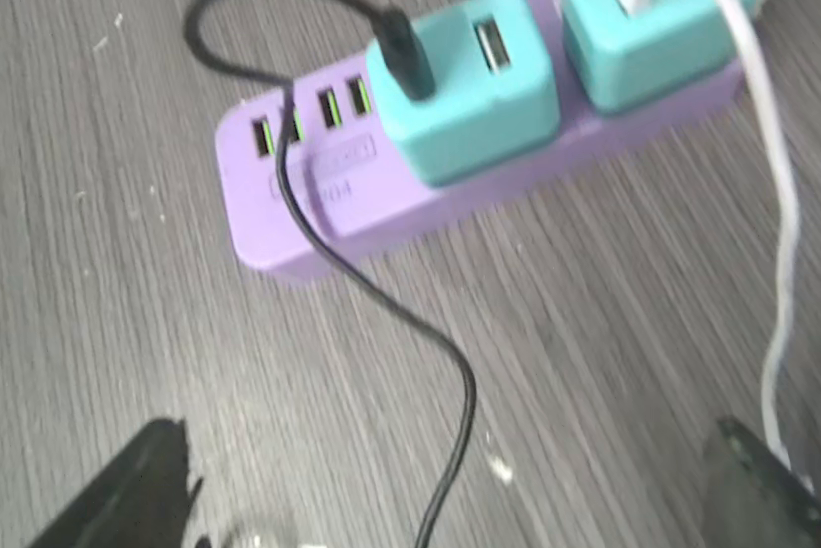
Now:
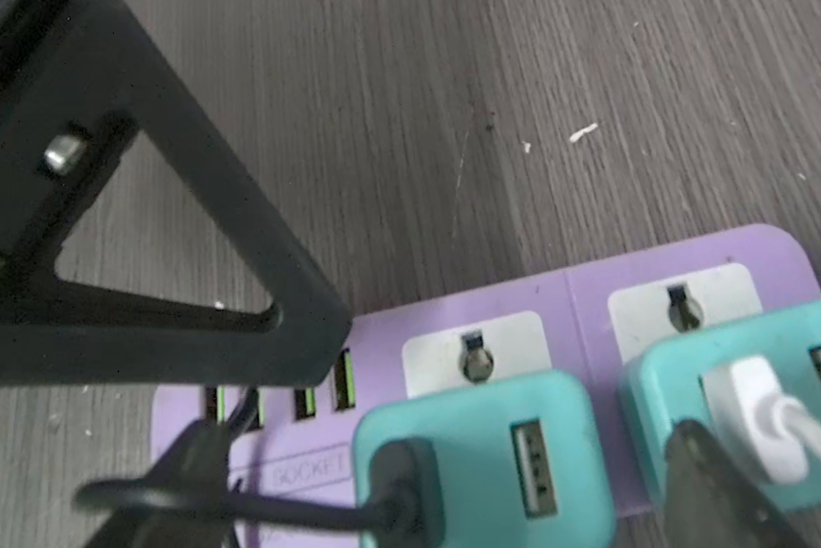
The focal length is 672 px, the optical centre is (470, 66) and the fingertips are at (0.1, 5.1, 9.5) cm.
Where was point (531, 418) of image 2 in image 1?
[487, 15]
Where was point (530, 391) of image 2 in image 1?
[484, 0]
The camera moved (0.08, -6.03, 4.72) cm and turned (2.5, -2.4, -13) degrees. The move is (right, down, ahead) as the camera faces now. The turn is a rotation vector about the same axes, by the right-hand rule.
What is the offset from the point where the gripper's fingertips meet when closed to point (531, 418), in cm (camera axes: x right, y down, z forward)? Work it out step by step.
In image 1: (487, 15)
Lens distortion: small
Corrected for the turn = (487, 15) rotated by (-2.5, 2.4, 13) degrees = (523, 52)
Parallax in y = 52 − 418 = -366 px
Pixels from centre = 52 − 66 = -14 px
Depth = (focal length × move down − pixels from centre × move ahead) ÷ parallax = (672 × (-6.03) − (-14) × 4.72) ÷ (-366) = (-4052.16 − (-66.08)) ÷ (-366) = -3986.08 ÷ (-366) = 10.9 cm
Right of the camera ≈ 1.0 cm
Down from the camera ≈ 5.3 cm
Offset = (right, down, depth) − fingertips = (1.0, 5.3, 10.9) − (0.1, 5.1, 9.5) = (0.9, 0.2, 1.4) cm
Between the fingers? maybe
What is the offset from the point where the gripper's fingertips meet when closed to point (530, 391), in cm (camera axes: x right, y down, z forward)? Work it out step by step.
In image 1: (484, 0)
Lens distortion: small
Corrected for the turn = (484, 0) rotated by (-2.5, 2.4, 13) degrees = (523, 37)
Parallax in y = 37 − 391 = -354 px
Pixels from centre = 37 − 66 = -29 px
Depth = (focal length × move down − pixels from centre × move ahead) ÷ parallax = (672 × (-6.03) − (-29) × 4.72) ÷ (-354) = (-4052.16 − (-136.88)) ÷ (-354) = -3915.28 ÷ (-354) = 11.1 cm
Right of the camera ≈ 1.0 cm
Down from the camera ≈ 5.0 cm
Offset = (right, down, depth) − fingertips = (1.0, 5.0, 11.1) − (0.1, 5.1, 9.5) = (0.9, -0.1, 1.6) cm
Between the fingers? maybe
